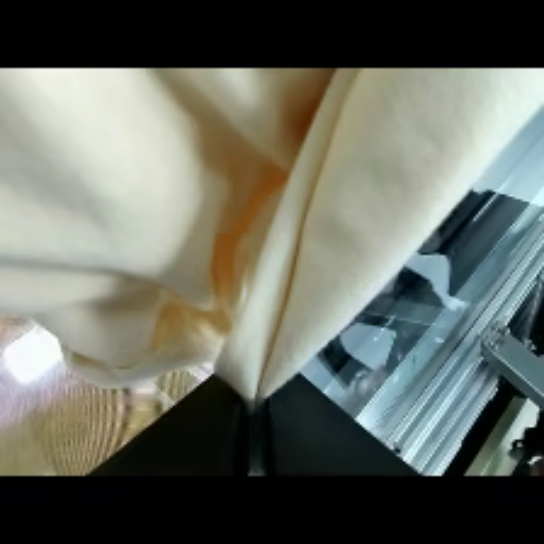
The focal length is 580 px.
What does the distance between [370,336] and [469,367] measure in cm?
16.4

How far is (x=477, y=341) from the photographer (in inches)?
20.56

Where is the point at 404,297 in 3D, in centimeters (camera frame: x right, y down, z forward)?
(10.9, 1.2, 42.0)

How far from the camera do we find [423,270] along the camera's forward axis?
430mm

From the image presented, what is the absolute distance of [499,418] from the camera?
1.770 ft

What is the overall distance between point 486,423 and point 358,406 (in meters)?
0.20

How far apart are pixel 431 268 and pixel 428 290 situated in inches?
0.66

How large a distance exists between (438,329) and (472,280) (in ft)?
0.15

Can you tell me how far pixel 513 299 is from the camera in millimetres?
552

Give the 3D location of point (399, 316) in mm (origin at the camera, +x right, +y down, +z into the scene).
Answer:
(105, 26, 420)

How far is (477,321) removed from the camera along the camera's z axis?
20.93 inches

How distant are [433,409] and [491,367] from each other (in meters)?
0.08

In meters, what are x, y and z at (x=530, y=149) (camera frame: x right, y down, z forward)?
(0.238, -0.114, 0.502)

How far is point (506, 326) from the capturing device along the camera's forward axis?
53.7cm

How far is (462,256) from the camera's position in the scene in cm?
45.9

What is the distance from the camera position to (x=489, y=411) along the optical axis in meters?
0.53

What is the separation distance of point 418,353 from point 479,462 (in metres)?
0.16

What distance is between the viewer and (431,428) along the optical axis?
0.48 m
